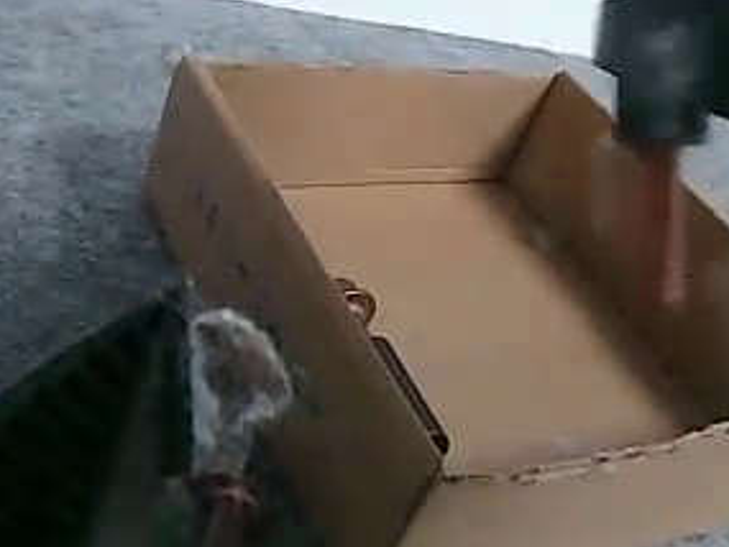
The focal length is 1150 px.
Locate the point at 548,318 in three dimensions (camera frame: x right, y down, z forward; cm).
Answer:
(5.9, 1.4, 38.1)

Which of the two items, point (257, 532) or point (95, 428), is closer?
point (95, 428)

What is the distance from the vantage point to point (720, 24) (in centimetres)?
18.3

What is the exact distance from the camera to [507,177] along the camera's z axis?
436mm

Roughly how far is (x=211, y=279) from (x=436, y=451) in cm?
10.6

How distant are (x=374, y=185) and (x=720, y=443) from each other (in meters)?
0.161

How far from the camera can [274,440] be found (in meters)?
0.293

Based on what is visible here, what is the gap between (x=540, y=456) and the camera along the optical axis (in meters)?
0.330

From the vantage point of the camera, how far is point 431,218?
404 mm

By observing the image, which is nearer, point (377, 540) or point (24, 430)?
point (24, 430)

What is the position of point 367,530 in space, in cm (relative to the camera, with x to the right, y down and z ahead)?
(0.0, 5.5, 25.9)

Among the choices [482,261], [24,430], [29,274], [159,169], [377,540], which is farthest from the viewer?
[482,261]

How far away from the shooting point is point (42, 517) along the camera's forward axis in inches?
3.67

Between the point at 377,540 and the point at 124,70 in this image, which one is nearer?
the point at 377,540

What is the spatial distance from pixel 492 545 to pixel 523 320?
0.116m

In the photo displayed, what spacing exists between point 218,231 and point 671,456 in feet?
0.415

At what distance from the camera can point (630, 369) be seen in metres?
0.375

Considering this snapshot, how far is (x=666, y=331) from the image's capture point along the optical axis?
0.382 meters

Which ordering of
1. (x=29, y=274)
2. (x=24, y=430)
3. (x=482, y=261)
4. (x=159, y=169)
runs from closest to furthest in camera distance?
(x=24, y=430), (x=29, y=274), (x=159, y=169), (x=482, y=261)

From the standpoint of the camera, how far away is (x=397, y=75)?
37.6cm

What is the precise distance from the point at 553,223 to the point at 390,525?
0.627ft

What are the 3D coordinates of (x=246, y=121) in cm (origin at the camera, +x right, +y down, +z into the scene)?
(-3.7, -4.7, 35.8)

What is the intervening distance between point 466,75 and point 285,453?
16.1 cm
